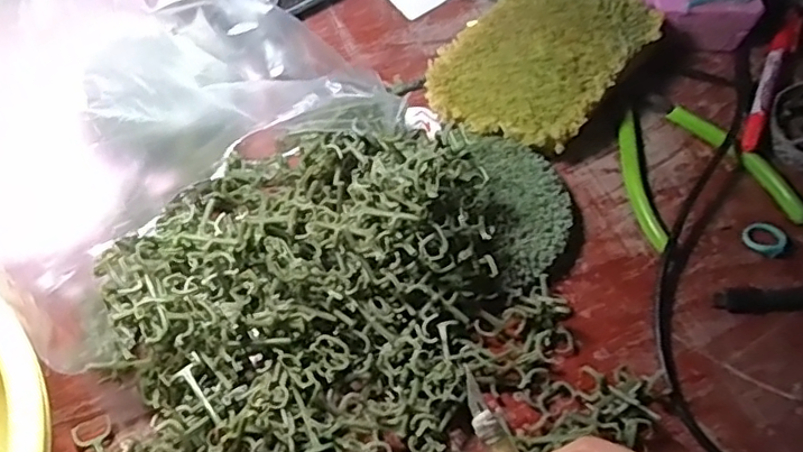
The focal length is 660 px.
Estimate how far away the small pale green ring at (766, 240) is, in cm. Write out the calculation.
Endpoints: (744, 228), (789, 251)
Physical span: about 3.0 cm
Span in the image = sqrt((789 - 744)^2 + (251 - 228)^2) = 51 px
Distance from the camera = focal length * physical span / span in the image = 660 * 3.0 / 51 = 38.8 cm
